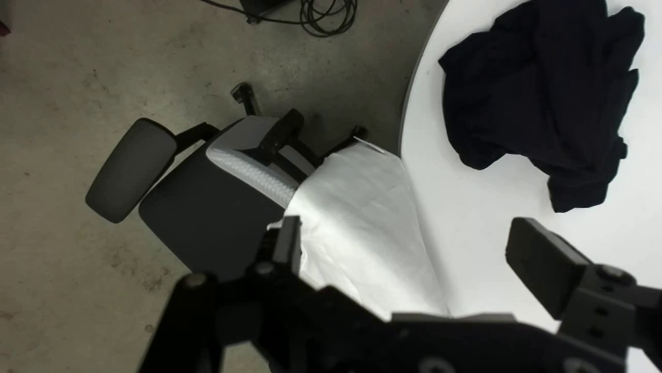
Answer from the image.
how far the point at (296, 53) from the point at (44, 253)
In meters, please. 1.18 m
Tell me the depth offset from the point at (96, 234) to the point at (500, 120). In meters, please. -0.86 m
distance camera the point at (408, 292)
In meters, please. 0.33 m
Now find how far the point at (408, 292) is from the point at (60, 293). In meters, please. 1.60 m
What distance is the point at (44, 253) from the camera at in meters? 1.40 m
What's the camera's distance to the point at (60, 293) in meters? 1.45 m
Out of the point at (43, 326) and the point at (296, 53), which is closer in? the point at (296, 53)
